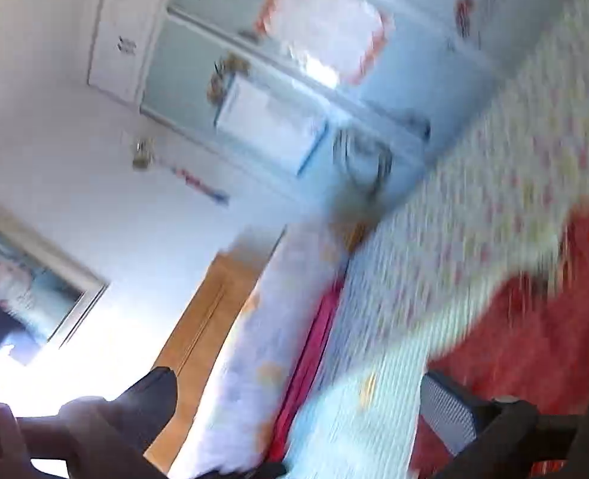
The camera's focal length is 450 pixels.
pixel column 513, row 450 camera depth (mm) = 67
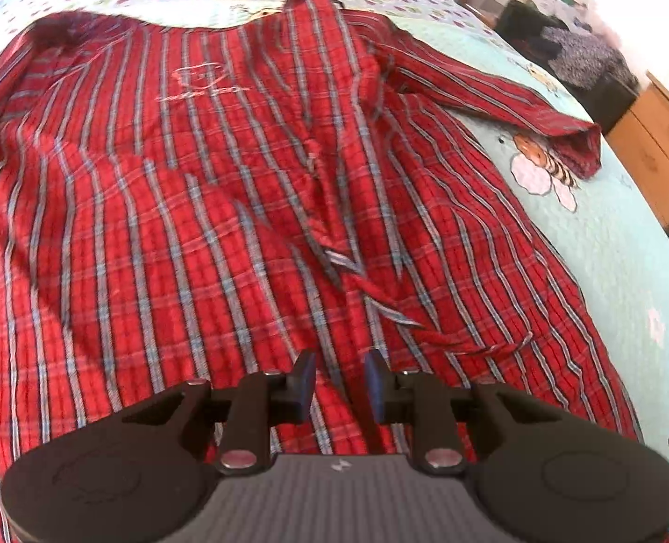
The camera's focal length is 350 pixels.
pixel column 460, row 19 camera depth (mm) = 706
